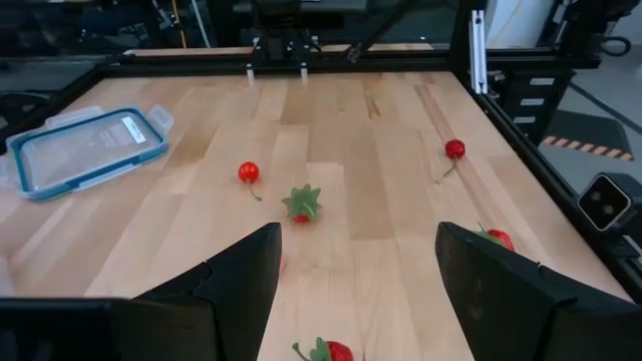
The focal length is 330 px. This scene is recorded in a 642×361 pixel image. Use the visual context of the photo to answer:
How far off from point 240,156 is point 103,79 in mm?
443

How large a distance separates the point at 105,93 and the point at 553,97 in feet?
2.94

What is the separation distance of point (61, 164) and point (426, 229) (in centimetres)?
46.7

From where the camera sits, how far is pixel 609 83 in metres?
2.67

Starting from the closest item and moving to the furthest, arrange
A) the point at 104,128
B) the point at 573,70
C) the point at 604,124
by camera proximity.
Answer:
1. the point at 104,128
2. the point at 573,70
3. the point at 604,124

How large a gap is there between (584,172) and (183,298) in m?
2.21

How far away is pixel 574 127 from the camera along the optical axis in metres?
2.10

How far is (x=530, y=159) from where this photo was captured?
16.44 inches

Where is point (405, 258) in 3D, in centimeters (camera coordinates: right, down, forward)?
(7.7, 7.0, 30.6)

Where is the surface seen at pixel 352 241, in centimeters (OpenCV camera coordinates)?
(2.8, 5.7, 32.4)

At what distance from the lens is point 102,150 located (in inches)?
17.59

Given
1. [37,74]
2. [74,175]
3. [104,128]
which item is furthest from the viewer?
[37,74]

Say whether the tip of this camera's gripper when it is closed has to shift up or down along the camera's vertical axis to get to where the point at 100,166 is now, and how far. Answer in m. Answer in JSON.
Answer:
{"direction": "up", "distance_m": 0.041}

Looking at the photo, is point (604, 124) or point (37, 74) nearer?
point (604, 124)

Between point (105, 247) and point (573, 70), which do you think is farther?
point (573, 70)

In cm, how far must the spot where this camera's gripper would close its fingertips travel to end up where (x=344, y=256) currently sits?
20.7

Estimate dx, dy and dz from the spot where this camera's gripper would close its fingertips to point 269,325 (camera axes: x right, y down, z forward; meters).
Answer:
(-0.054, 0.094, 0.149)

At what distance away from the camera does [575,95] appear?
8.172 ft

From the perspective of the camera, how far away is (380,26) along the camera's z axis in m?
0.62

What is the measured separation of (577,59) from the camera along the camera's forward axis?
642 millimetres

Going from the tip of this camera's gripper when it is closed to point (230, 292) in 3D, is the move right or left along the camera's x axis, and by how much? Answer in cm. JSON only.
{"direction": "left", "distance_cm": 3.0}

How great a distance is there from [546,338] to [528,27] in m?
3.82

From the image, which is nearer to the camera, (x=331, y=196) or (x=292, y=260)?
(x=292, y=260)

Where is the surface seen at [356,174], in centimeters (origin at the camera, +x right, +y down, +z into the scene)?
(4.0, -1.1, 40.4)

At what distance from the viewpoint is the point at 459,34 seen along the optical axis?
0.62 m

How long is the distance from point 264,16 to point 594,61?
2.146 feet

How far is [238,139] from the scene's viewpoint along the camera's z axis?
1.557 feet
